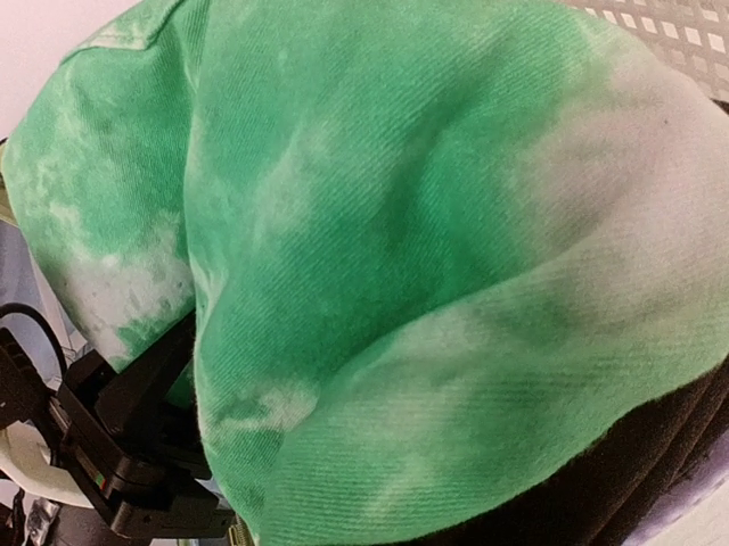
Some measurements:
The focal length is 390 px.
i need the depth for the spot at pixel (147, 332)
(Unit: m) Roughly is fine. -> The camera is separated from the spot at pixel (147, 332) by 0.13 metres.
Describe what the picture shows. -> A close-up of a green and white tie-dye style cloth item filling most of the view, with black mechanical parts at the lower left and dark fabric at the lower right.
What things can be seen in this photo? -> Mottled green and white fabric, dark fabric, black mechanical parts with a cable, and a pale surface with a grid of holes.
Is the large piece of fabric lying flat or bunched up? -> Bunched up, with folds
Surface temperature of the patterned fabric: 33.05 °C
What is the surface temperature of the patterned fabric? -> 33.05 °C
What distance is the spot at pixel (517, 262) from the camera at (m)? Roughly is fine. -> The spot at pixel (517, 262) sits 0.06 metres from the camera.
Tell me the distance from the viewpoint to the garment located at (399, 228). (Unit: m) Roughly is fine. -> The picture puts the garment located at (399, 228) at a depth of 0.07 metres.
